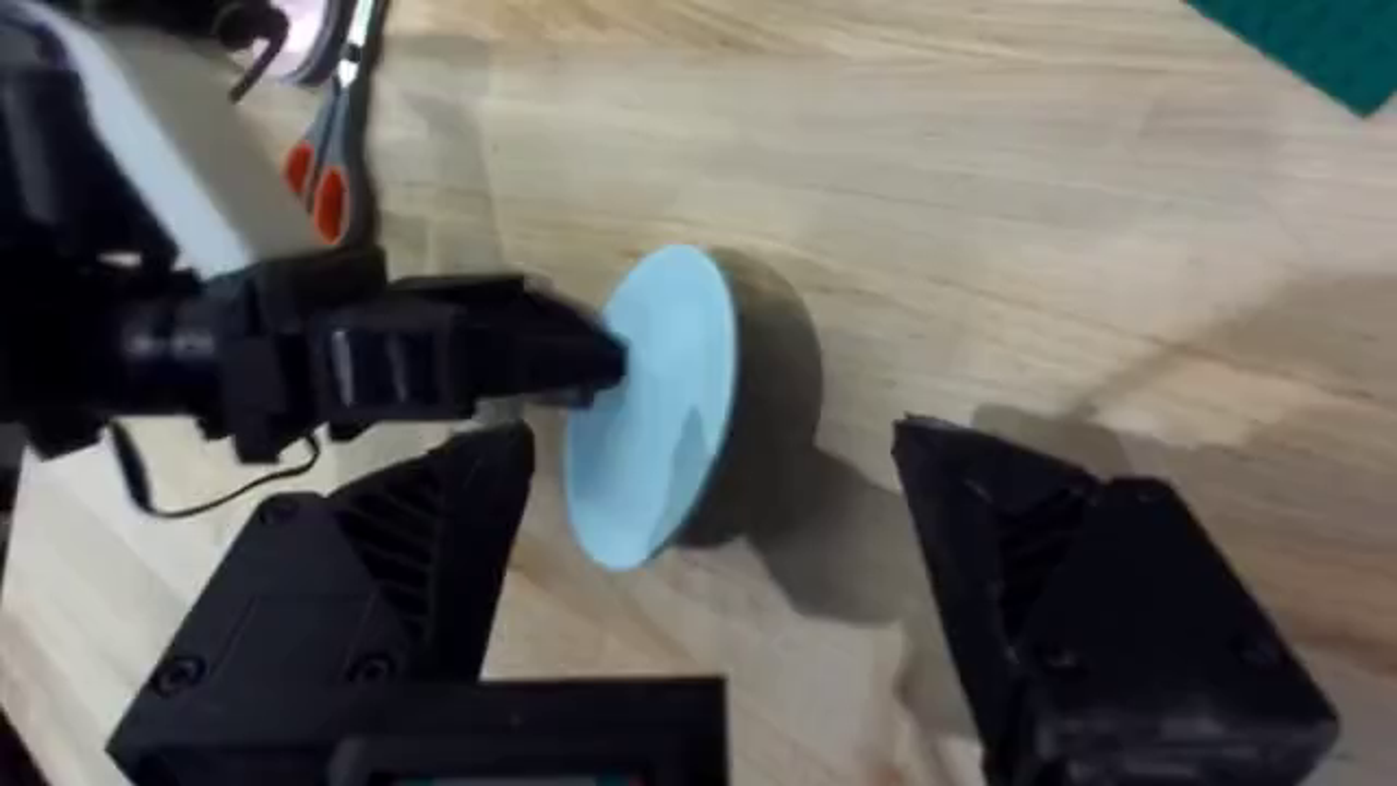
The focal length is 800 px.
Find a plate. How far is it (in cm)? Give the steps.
Position in the image: (655, 405)
Endpoints: (601, 567), (704, 252)
Apparent size = sqrt((704 - 601)^2 + (567 - 252)^2) = 331 px
True size: about 11.4 cm
Depth = focal length * true size / apparent size = 800 * 11.4 / 331 = 27.6 cm
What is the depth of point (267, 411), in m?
0.263
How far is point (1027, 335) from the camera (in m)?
0.235
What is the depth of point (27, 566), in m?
0.681
